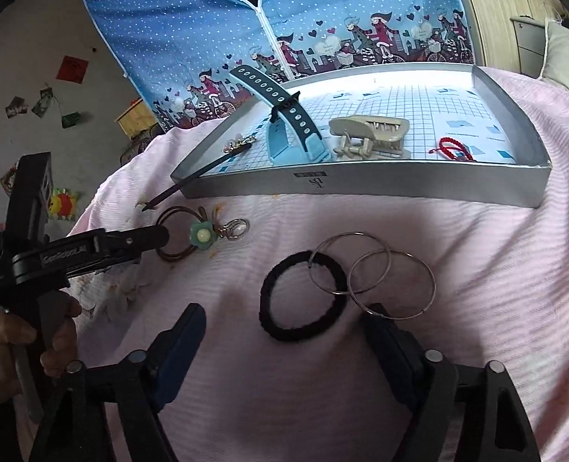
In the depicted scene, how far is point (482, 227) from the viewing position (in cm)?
10.4

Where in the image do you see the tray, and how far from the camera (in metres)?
(368, 184), 0.149 metres

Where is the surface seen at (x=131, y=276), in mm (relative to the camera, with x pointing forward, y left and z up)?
(205, 152, -43)

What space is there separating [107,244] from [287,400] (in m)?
0.136

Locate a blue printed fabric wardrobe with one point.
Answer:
(210, 26)

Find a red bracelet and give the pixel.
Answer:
[456, 151]

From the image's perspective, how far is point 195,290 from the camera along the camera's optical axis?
0.162 meters

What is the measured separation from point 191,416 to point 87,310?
19.0 centimetres

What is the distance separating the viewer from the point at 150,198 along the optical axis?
0.972ft

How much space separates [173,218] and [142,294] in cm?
9.3

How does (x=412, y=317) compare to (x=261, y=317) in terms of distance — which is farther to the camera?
(x=261, y=317)

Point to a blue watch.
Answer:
[289,141]

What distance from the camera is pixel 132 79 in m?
0.890

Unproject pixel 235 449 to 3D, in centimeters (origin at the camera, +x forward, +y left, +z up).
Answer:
(7.4, 2.2, -9.7)

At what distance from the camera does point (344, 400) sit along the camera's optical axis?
7.9cm

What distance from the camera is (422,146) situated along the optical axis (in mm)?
165

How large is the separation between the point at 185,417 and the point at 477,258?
0.172 meters

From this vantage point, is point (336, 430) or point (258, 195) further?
point (258, 195)

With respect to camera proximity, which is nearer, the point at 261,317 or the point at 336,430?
the point at 336,430

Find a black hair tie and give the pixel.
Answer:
(267,296)

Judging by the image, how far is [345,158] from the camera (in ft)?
0.548

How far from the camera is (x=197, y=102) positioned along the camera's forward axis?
95.8 centimetres
